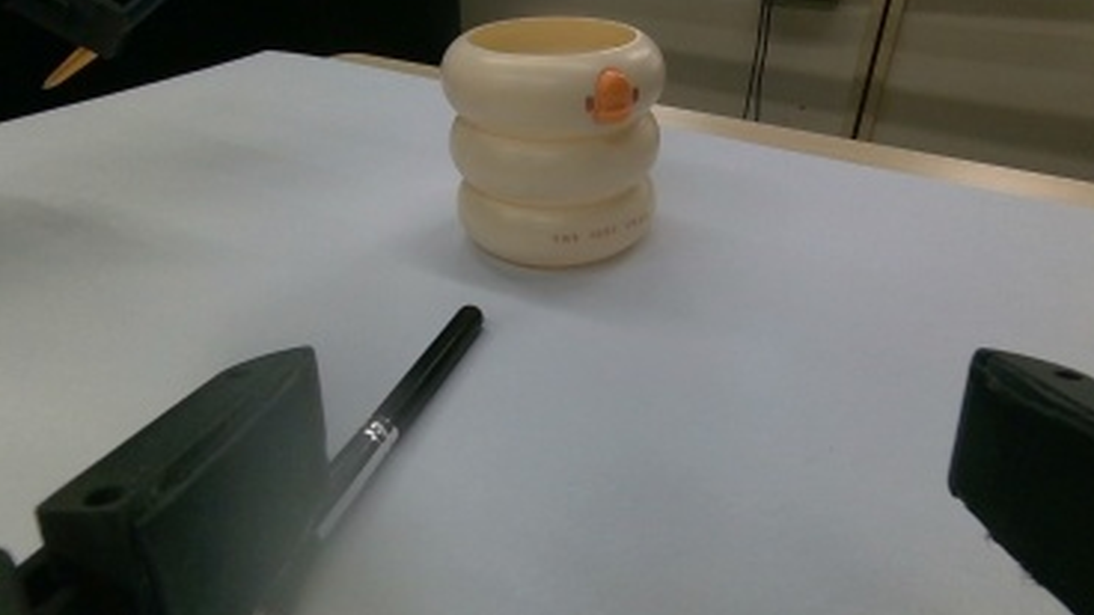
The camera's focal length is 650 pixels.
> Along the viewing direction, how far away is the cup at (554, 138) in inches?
10.8
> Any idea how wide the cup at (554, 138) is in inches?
3.8
